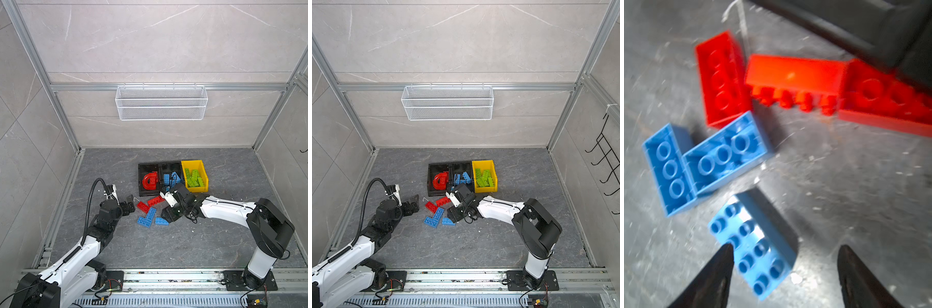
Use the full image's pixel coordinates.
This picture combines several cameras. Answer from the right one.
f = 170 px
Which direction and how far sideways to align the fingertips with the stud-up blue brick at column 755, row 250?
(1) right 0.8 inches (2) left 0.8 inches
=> 2
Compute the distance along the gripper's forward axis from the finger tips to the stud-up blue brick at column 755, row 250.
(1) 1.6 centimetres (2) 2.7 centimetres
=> 1
